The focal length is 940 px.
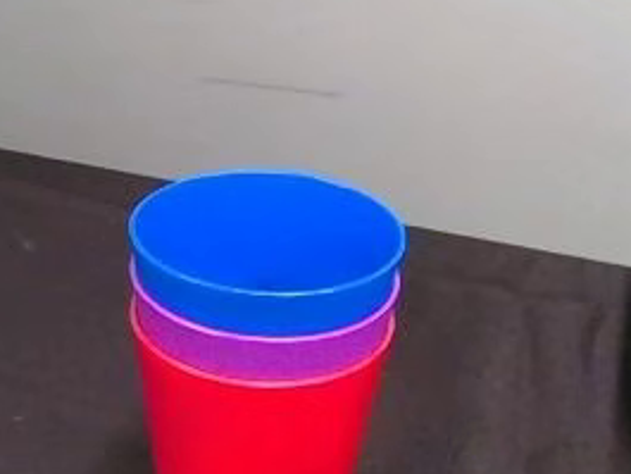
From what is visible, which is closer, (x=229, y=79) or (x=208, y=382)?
(x=208, y=382)

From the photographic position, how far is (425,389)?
0.344 meters

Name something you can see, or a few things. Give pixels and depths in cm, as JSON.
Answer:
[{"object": "purple cup", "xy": [265, 341], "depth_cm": 19.7}]

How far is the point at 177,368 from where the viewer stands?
20.5 cm

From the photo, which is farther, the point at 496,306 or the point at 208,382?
the point at 496,306

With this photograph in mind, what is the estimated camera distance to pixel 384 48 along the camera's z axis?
72.4 cm

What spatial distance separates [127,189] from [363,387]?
279 mm

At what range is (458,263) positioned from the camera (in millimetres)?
430

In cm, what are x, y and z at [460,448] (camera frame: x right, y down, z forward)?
(4.7, 7.0, 31.8)

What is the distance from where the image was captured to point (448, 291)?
0.406 meters

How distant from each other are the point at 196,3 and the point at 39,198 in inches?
13.36

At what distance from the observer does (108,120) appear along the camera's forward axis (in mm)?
811

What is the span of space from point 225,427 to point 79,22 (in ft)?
2.090

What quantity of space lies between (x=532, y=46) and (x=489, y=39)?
0.099 ft

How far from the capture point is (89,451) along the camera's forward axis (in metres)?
0.297

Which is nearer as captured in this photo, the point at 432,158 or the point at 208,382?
the point at 208,382

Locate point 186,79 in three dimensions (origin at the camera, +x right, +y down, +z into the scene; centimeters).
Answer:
(-10.8, -13.1, 77.6)

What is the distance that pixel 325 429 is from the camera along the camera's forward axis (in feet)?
0.702
